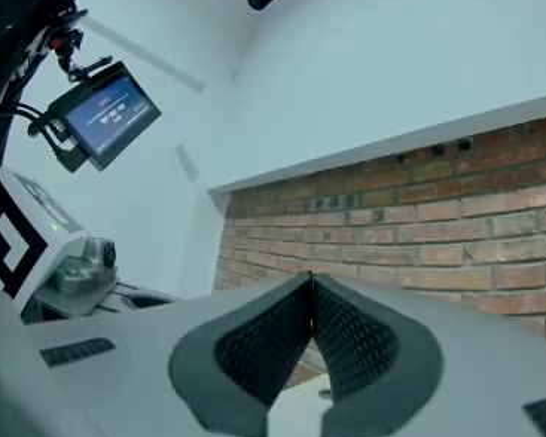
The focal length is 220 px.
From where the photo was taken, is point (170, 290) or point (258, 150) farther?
point (170, 290)

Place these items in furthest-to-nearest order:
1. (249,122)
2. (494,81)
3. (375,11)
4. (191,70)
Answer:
(191,70)
(249,122)
(375,11)
(494,81)

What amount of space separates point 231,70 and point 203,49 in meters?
0.277

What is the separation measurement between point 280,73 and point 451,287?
3.859 feet

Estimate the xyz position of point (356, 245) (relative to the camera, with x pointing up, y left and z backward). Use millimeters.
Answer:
(-93, -257, -683)

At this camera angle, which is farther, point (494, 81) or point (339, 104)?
point (339, 104)

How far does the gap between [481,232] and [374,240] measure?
29.7 centimetres

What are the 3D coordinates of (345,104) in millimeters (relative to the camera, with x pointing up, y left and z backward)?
(364, -233, -631)

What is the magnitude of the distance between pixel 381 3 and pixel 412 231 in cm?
90.1

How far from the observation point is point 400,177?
23.50 inches

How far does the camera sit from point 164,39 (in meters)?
1.196

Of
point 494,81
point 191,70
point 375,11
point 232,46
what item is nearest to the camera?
point 494,81

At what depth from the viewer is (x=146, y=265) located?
1.281 meters

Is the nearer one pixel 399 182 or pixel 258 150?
pixel 399 182

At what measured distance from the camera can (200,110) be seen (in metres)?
1.431

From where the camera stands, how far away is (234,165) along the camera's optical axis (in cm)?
113.1

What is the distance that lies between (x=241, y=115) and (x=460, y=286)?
1.296 m

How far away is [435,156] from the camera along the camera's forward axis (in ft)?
1.698

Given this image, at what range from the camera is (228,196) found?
56.05 inches

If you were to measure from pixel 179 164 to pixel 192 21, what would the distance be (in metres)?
1.139

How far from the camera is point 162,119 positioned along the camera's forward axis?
1.290 m

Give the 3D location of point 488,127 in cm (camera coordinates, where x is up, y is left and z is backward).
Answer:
(18.9, -51.0, -35.2)

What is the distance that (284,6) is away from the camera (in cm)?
128.7
